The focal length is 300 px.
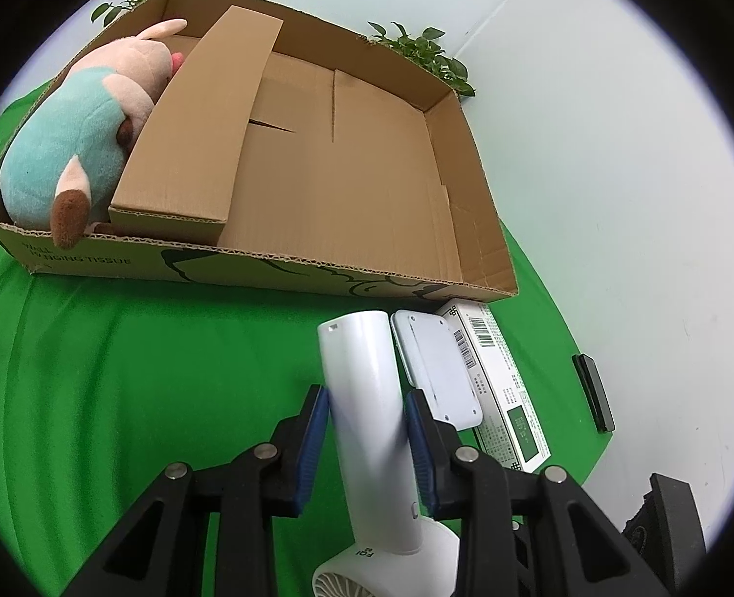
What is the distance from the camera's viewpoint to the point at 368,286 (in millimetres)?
218

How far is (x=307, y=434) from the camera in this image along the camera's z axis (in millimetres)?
86

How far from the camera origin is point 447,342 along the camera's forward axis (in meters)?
0.252

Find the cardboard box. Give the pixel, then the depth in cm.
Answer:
[364,183], 29.7 cm

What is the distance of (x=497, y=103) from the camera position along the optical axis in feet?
2.552

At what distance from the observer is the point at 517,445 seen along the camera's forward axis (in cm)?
20.1

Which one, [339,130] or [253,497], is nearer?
[253,497]

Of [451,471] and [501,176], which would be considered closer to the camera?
[451,471]

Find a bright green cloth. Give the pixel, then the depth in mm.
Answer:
[119, 369], 125 mm

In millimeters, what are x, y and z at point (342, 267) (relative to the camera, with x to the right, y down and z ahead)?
(-15, -18, 175)

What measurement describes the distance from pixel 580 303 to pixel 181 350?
0.723 m

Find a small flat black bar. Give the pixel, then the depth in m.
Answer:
(593, 393), 0.423 m

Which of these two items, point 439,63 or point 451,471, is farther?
point 439,63

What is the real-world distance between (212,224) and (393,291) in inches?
6.08

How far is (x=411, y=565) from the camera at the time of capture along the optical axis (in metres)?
0.085

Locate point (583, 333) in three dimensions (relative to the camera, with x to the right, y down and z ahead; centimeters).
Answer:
(48.8, 7.2, 54.6)

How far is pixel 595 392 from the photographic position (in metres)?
0.420

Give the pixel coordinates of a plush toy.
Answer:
[75,149]

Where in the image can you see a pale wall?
[608,173]

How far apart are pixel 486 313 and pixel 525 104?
809mm

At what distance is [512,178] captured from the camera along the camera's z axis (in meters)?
0.739

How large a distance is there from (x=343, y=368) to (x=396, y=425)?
0.103 ft
